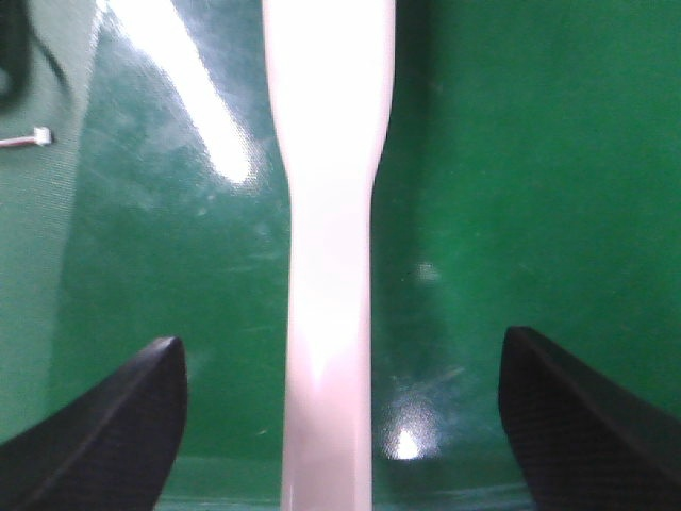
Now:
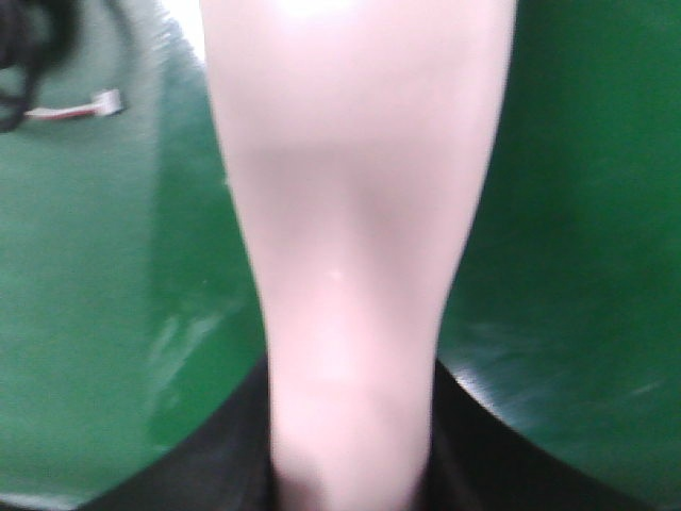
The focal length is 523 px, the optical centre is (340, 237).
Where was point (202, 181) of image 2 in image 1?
[110, 200]
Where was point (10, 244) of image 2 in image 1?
out of view
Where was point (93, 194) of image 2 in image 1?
[23, 209]
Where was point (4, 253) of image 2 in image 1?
out of view
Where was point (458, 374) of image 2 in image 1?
hidden
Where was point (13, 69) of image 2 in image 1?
out of view
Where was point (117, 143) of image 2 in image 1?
[45, 168]
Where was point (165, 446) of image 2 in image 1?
hidden
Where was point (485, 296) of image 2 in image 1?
hidden
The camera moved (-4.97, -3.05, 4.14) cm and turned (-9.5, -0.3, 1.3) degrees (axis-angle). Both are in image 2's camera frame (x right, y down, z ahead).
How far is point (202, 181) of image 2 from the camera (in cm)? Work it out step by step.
Match in image 1: (110, 200)
Lens distortion: small
Without the rotation = (110, 200) rotated by (9.5, 0.3, -1.3) degrees = (106, 117)
Disparity in x = 106 - 202 = -96 px
Pixels from centre = 106 - 340 = -234 px
Depth = (focal length * move right - pixels from centre * move ahead) / disparity = (523 * (-4.97) - (-234) * 4.14) / (-96) = (-2599.31 - (-968.76)) / (-96) = -1630.55 / (-96) = 17.0 cm
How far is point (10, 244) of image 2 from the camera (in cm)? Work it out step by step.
Match in image 1: out of view, so can't triangulate
Depth: about 18.1 cm
